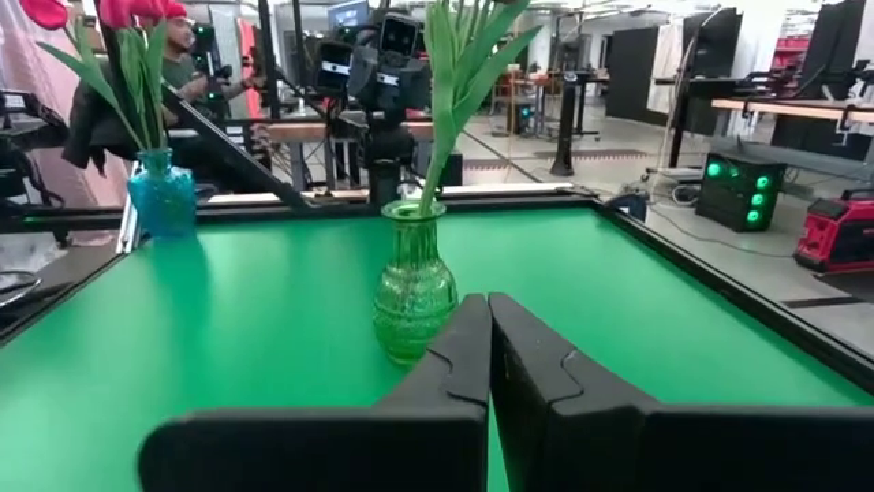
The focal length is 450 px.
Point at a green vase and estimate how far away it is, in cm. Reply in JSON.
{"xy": [417, 293], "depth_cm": 33.9}
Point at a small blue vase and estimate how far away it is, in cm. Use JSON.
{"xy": [161, 183], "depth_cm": 63.0}
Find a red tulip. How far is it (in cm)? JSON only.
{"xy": [49, 21], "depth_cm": 53.0}
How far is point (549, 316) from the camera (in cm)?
44.4
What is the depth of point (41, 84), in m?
2.635
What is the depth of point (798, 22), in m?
3.752
